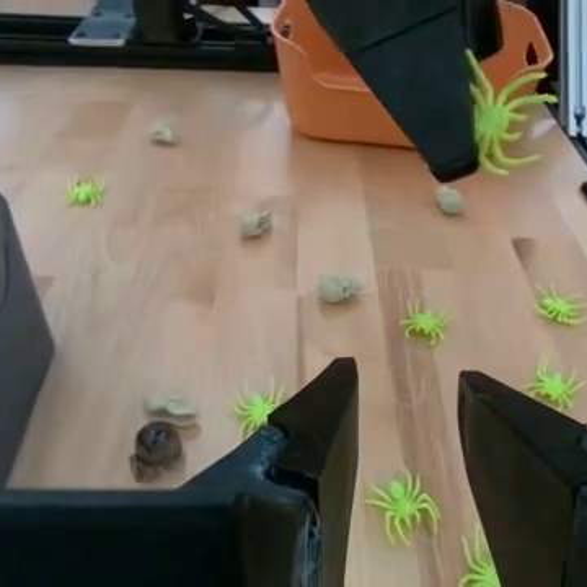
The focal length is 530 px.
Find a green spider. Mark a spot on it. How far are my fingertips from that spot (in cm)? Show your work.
Where the fingertips would meet: at (405, 391), depth ≈ 11.0 cm
Green spider: at (405, 503), depth ≈ 22.3 cm
Forward = object depth - fingertip depth = 22.3 - 11.0 = 11.3 cm
Right of the fingertips ≈ 1.0 cm
Down from the fingertips ≈ 6.7 cm
Distance = sqrt(forward^2 + right^2 + down^2) = sqrt(11.3^2 + 1.0^2 + 6.7^2) = 13.2 cm
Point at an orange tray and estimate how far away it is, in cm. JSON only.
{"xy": [336, 111], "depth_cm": 40.2}
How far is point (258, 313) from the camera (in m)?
0.29
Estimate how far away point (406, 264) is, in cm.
33.2
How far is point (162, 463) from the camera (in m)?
0.22
